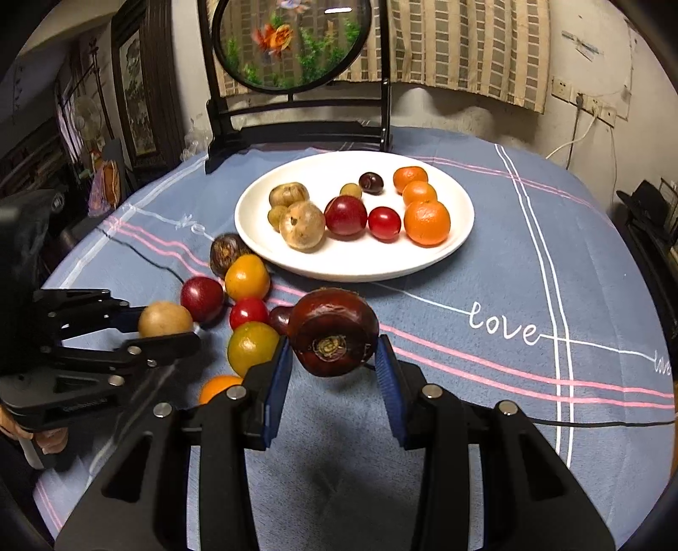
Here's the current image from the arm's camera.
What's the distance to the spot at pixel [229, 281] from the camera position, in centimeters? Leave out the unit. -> 19.8
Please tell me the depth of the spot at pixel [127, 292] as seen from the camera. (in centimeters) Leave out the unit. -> 22.8
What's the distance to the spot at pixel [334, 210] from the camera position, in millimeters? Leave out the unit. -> 232
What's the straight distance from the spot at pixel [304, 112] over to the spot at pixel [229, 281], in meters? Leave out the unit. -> 1.103
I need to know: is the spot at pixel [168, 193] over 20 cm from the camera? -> Yes.
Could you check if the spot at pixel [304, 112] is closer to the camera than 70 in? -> Yes.
